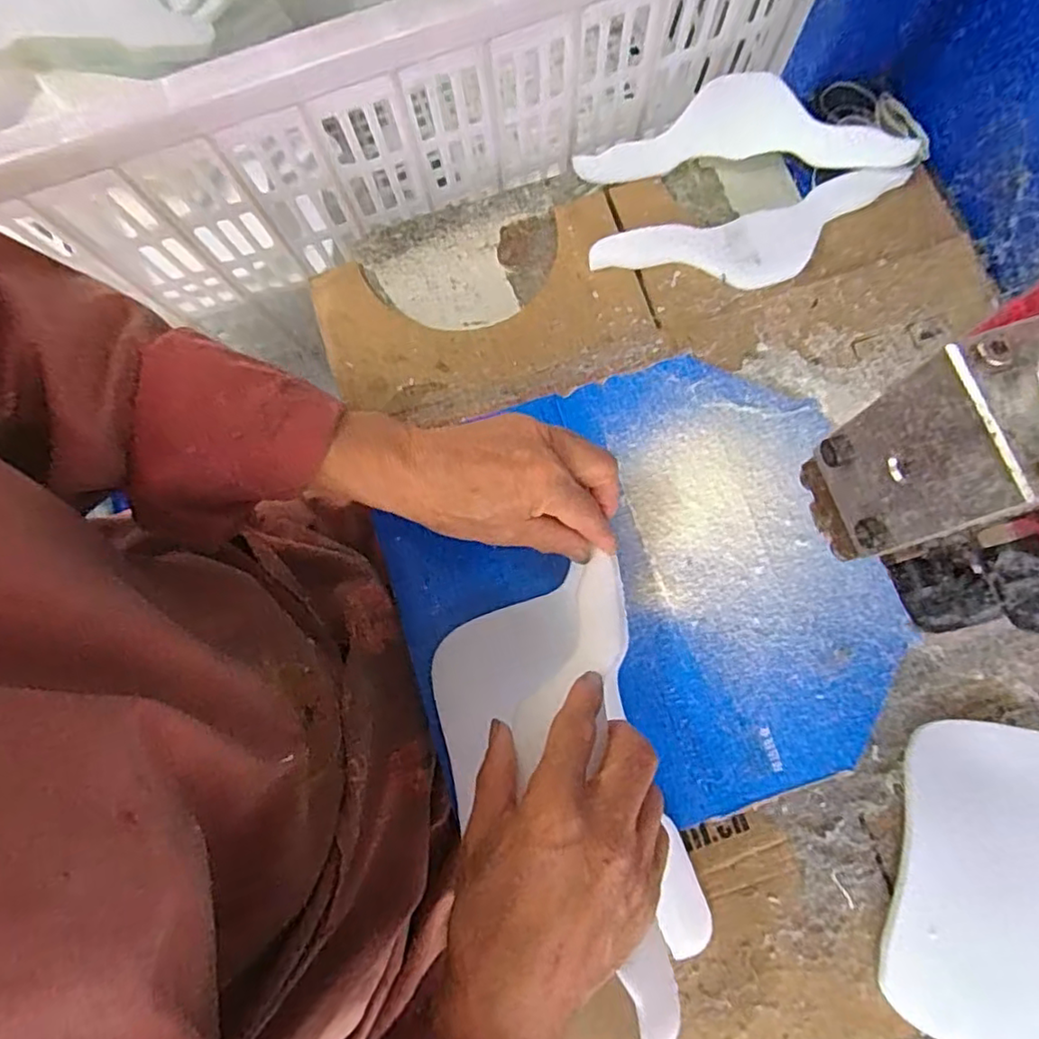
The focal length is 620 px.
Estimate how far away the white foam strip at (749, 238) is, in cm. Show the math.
Edge pixels: (588, 262), (910, 177)
Real span ≈ 25.0 cm
Span in the image = sqrt((910 - 588)^2 + (262 - 177)^2) = 333 px
Depth = focal length * real span / span in the image = 620 * 25.0 / 333 = 46.5 cm
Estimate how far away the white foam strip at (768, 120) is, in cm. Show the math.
Edge pixels: (573, 157), (920, 140)
Real span ≈ 26.6 cm
Span in the image = sqrt((920 - 573)^2 + (157 - 140)^2) = 347 px
Depth = focal length * real span / span in the image = 620 * 26.6 / 347 = 47.5 cm
